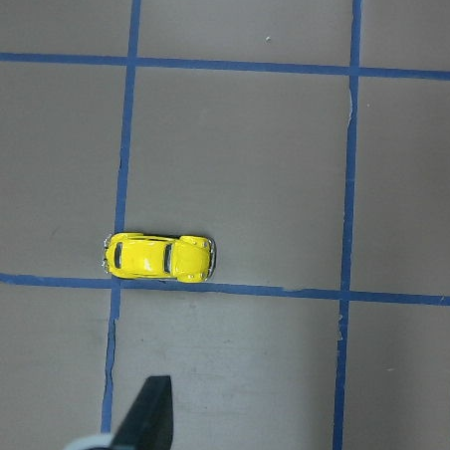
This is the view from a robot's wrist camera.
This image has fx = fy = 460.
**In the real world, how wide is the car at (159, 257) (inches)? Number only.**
1.6

